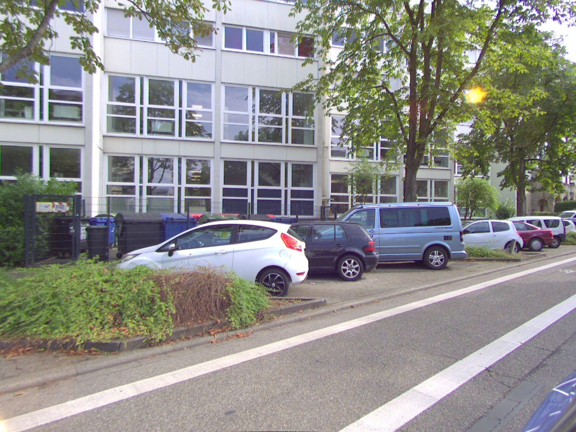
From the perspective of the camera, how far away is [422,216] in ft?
35.4

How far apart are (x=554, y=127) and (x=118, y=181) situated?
24.1 meters

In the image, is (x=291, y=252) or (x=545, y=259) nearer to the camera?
(x=291, y=252)

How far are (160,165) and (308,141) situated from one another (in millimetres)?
9365

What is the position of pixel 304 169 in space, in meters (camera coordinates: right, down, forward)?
(0.96, -2.68, 21.43)

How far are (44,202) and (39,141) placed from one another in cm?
529

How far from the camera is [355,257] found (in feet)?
28.5

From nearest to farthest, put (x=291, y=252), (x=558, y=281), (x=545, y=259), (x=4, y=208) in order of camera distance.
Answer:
1. (x=291, y=252)
2. (x=558, y=281)
3. (x=4, y=208)
4. (x=545, y=259)

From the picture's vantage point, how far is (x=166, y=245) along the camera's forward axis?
6.66 meters

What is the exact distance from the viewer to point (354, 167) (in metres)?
20.9

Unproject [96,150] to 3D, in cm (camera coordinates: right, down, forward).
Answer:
(-845, -276, 1546)

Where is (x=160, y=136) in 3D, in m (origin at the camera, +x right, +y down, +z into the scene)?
(-6.24, -3.71, 17.21)

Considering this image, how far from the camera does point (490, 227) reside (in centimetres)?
1565

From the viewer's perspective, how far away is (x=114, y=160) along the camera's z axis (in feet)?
61.8

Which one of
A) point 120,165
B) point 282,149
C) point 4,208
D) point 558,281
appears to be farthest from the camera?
point 120,165

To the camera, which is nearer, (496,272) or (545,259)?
(496,272)

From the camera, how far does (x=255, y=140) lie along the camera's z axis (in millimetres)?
18422

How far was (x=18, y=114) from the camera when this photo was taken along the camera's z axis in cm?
1540

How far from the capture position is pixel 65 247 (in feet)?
36.8

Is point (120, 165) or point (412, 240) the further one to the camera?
point (120, 165)

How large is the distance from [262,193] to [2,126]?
11.4m

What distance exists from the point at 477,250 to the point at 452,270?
413 cm

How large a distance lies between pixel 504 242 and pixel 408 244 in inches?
277
